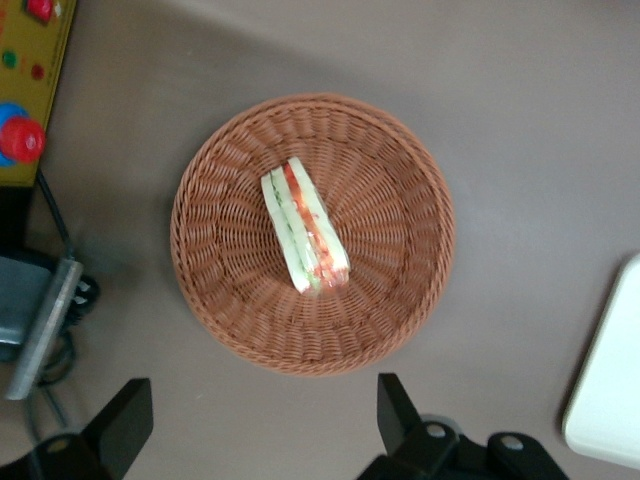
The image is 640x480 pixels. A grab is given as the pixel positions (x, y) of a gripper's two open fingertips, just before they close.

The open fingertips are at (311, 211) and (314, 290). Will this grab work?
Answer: No

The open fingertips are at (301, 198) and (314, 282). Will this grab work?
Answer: No

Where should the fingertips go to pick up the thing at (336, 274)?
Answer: [[270, 260], [345, 221]]

